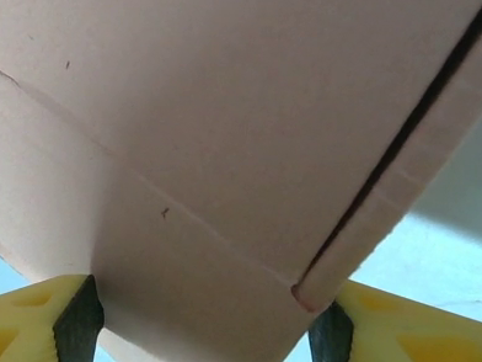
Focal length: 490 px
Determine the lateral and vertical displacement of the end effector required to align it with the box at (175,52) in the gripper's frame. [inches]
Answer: left by 0.2 / up by 2.0
